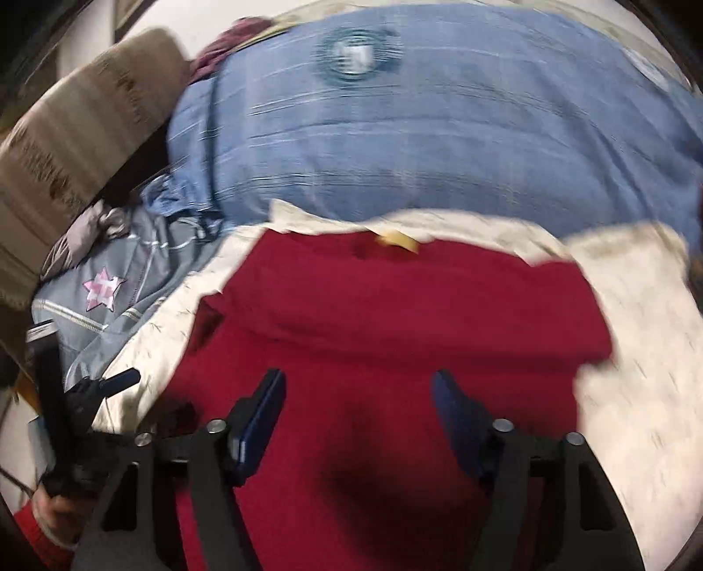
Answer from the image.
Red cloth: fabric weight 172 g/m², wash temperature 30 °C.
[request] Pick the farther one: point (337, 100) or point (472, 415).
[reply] Point (337, 100)
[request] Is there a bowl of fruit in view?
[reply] No, there is no bowl of fruit in view.
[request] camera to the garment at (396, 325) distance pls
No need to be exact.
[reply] 215mm
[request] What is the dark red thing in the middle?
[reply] It is a piece of dark red fabric that looks like a garment, partly folded over.
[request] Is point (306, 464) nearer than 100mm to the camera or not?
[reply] No
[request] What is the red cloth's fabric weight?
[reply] 172 g/m²
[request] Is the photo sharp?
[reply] No, it is somewhat blurry, especially toward the right side.
